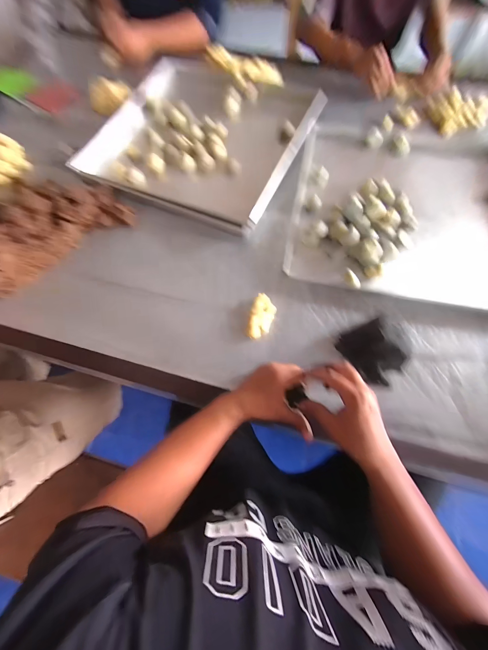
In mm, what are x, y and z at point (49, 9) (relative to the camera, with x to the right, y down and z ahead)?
(-1020, -1657, 1338)

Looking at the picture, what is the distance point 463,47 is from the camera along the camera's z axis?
1247 millimetres

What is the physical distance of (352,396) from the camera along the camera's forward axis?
1.145 feet

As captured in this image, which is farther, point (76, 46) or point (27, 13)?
point (27, 13)

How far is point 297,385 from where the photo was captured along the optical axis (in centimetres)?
41.8

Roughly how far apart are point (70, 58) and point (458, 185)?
4.129ft

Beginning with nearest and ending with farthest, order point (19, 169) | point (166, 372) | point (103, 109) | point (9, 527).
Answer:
point (166, 372) → point (9, 527) → point (19, 169) → point (103, 109)

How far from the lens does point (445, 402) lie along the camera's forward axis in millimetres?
463

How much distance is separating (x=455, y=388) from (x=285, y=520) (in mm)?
390

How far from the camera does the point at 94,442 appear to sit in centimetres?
119.3

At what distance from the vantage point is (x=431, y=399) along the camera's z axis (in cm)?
46.5

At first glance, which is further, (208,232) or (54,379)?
(54,379)

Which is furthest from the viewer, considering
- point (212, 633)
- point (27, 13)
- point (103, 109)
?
point (27, 13)

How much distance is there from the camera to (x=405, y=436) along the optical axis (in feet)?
1.468

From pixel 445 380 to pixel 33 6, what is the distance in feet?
8.171

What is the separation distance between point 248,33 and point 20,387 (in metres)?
1.746

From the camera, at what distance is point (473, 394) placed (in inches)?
18.20

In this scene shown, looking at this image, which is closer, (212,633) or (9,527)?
(212,633)

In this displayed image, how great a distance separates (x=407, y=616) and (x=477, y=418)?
1.172 feet

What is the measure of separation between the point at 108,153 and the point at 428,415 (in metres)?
1.009

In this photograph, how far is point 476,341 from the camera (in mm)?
505

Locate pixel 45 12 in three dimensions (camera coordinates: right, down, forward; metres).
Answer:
(-1.055, -1.665, 1.356)

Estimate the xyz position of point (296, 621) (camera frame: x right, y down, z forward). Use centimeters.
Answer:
(4.0, 22.4, 19.3)
